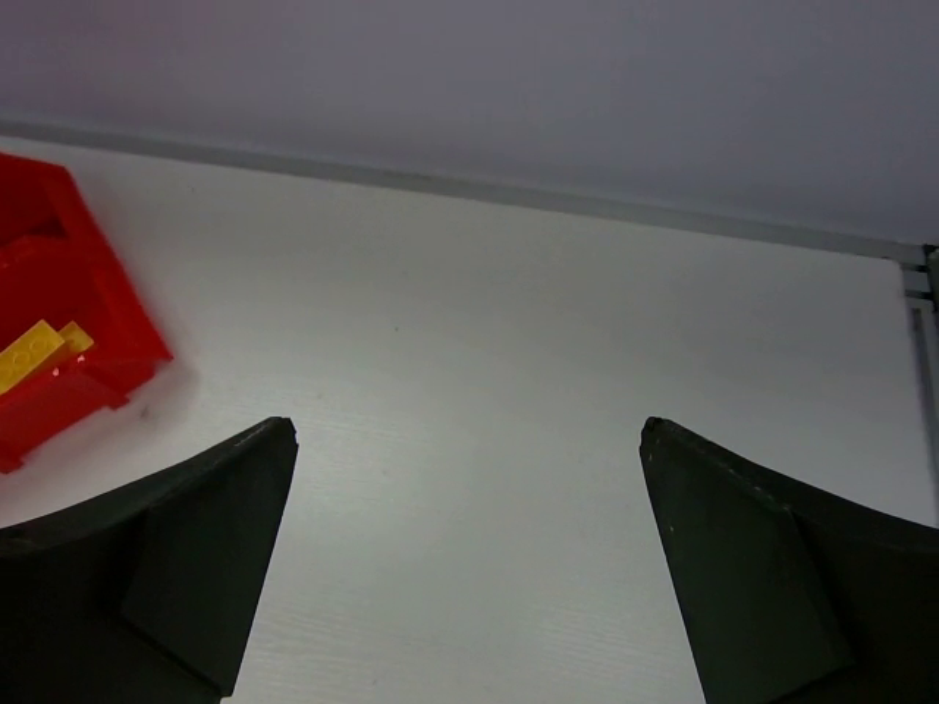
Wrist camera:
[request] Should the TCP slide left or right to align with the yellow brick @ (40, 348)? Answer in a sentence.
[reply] To bring the tool in line with the yellow brick @ (40, 348), nudge it left.
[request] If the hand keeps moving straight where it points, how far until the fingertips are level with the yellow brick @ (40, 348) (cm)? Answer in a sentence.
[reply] The axial distance from the jaws to the yellow brick @ (40, 348) is 21.0 centimetres.
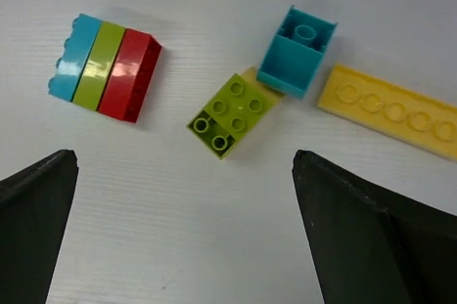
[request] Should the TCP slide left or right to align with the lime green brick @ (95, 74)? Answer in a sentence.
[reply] To bring the tool in line with the lime green brick @ (95, 74), nudge it left.
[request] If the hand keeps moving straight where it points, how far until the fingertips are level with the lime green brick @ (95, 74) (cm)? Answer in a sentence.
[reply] The axial distance from the jaws to the lime green brick @ (95, 74) is 11.1 centimetres.
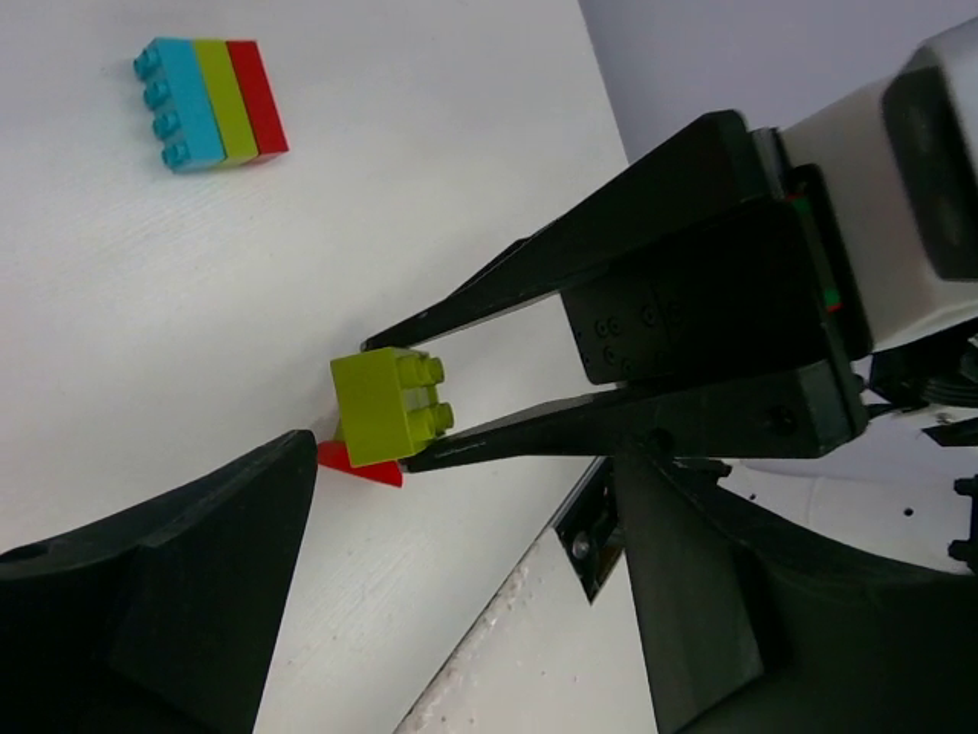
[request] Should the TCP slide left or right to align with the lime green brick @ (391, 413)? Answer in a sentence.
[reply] To bring the tool in line with the lime green brick @ (391, 413), nudge it left.
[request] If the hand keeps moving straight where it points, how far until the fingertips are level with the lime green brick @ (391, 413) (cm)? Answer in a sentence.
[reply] The axial distance from the jaws to the lime green brick @ (391, 413) is 1.6 centimetres.
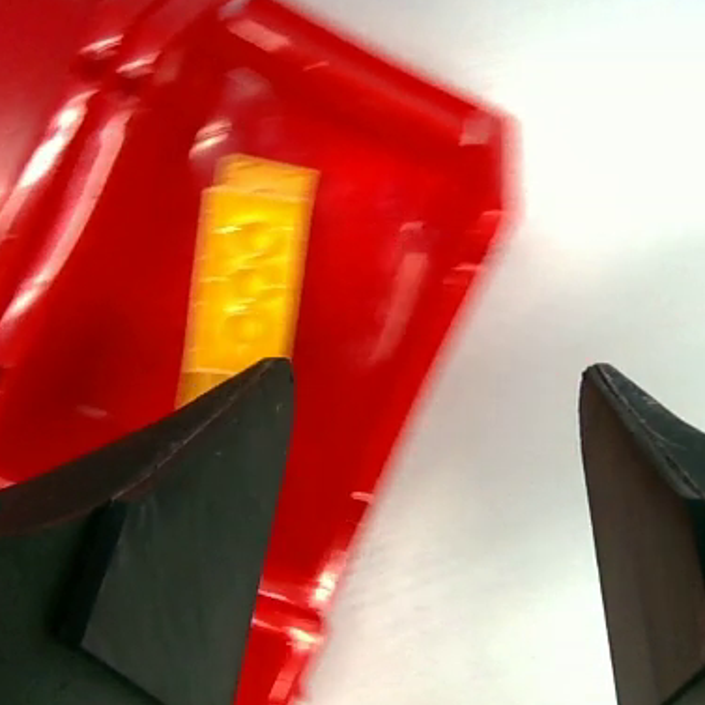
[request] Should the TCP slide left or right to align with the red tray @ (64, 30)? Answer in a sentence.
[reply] To bring the tool in line with the red tray, nudge it left.
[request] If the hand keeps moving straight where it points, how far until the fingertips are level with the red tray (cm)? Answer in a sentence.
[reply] The axial distance from the jaws to the red tray is 15.5 centimetres.
